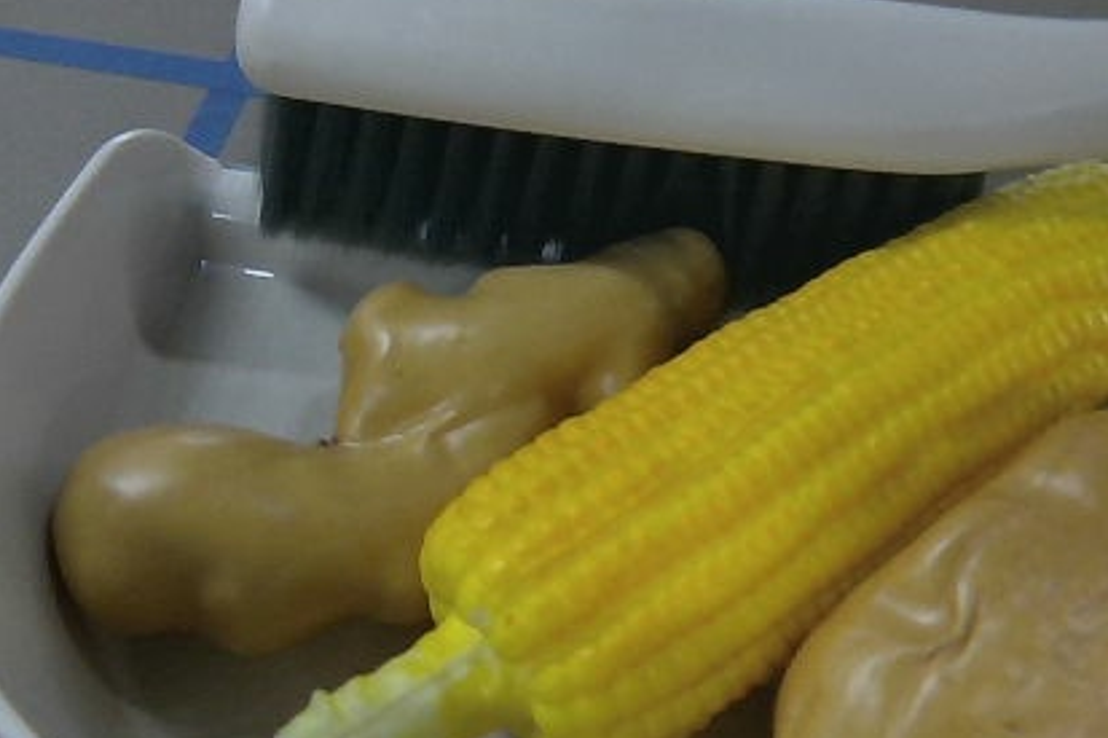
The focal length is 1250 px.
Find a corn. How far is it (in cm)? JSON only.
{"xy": [639, 567], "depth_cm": 17.4}
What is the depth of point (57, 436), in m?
0.224
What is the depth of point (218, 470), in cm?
19.6
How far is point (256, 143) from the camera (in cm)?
28.9
